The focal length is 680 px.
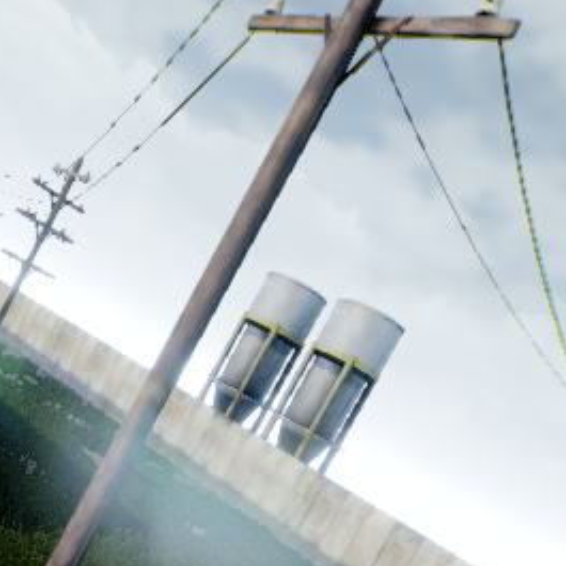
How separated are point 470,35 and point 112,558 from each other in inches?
586

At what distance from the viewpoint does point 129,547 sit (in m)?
17.4

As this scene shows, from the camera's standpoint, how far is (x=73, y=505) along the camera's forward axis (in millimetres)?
18240

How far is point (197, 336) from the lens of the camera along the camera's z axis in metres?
5.11

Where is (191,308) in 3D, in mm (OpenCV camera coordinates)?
(-706, 215, 5126)

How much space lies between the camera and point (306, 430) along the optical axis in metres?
38.0

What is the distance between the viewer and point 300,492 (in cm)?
3044

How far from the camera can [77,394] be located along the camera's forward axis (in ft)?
133

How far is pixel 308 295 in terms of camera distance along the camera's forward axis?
43.4m

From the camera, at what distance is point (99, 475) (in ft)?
16.1

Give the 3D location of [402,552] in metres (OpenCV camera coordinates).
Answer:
(4.71, 10.87, 27.18)

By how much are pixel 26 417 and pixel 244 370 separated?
1840 cm

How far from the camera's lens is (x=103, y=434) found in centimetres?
3318

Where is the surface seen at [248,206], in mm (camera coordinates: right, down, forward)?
(-290, -524, 5256)

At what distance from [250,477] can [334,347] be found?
33.9 ft
